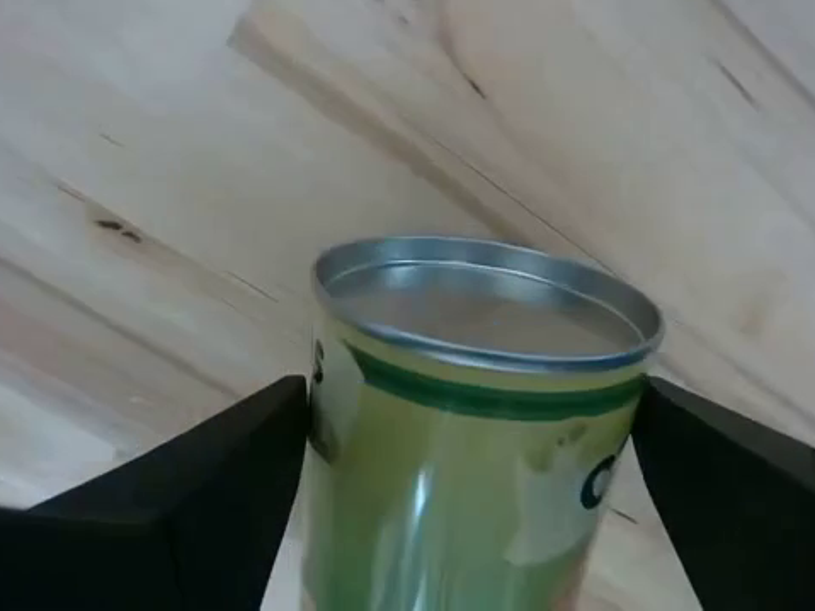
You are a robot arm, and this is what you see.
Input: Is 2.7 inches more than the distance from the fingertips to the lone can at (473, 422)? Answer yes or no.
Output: Yes
